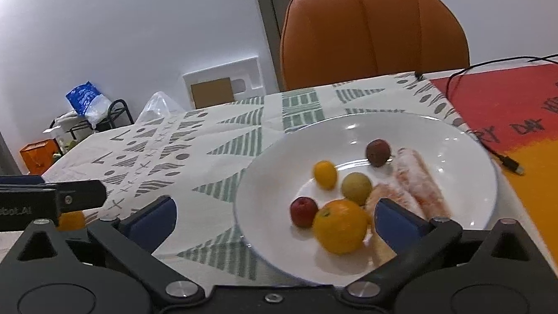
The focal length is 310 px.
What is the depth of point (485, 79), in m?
0.42
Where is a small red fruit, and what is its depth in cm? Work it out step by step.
Position in the image: (304, 211)
Endpoints: (296, 226), (308, 197)
Size in pixels = √((308 - 296)² + (226 - 197)²) = 31 px
Actual size ≈ 2.5 cm
Distance = focal length · actual size / size in pixels = 310 · 2.5 / 31 = 25.0 cm
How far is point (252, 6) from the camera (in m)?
1.60
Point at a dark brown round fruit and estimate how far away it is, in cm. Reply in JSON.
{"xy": [378, 153], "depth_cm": 27.6}
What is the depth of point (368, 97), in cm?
42.7
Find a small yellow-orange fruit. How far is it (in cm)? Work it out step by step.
Position in the image: (325, 174)
Endpoints: (325, 160), (325, 190)
Size in pixels = 190 - 160 = 30 px
Actual size ≈ 2.7 cm
Distance = focal length · actual size / size in pixels = 310 · 2.7 / 30 = 27.9 cm
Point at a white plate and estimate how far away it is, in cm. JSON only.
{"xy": [468, 183], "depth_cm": 19.9}
